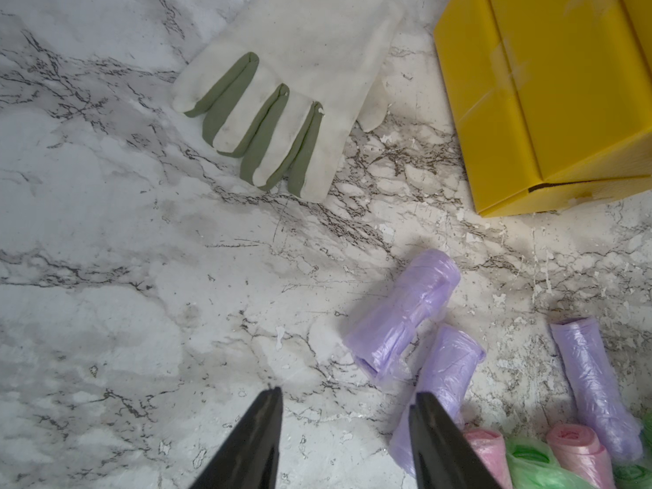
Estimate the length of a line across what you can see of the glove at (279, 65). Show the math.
Real size ≈ 13.7 cm
Opposite edges: (216, 38), (364, 101)
Size in the image = sqrt((364 - 216)^2 + (101 - 38)^2) = 161 px
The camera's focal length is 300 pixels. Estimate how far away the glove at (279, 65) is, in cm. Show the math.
Depth = focal length * real size / size in the image = 300 * 13.7 / 161 = 25.5 cm
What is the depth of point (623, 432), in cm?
23.6
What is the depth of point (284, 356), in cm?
21.8
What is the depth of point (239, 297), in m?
0.219
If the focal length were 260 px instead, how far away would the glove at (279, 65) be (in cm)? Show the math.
Depth = focal length * real size / size in the image = 260 * 13.7 / 161 = 22.1 cm
